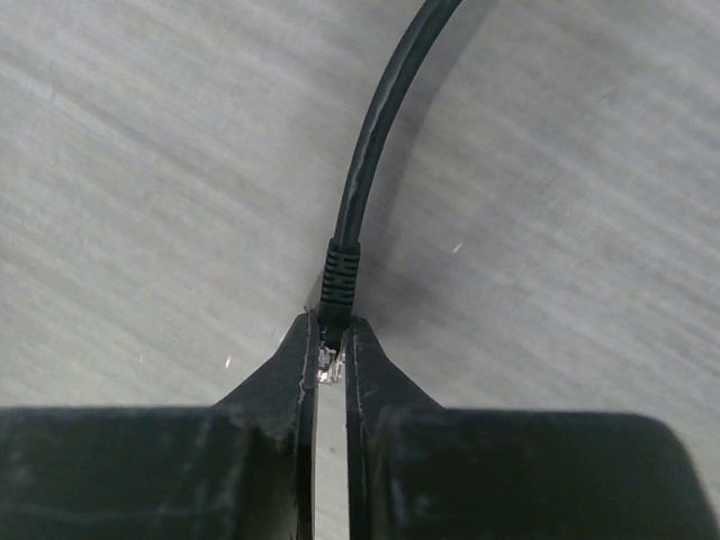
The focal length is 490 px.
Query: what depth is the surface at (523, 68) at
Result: 117 millimeters
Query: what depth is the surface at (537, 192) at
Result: 127 millimeters
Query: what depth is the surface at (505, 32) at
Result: 114 millimeters
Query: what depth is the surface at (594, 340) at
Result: 140 millimeters
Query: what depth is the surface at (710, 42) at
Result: 109 millimeters
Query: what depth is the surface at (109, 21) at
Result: 126 millimeters
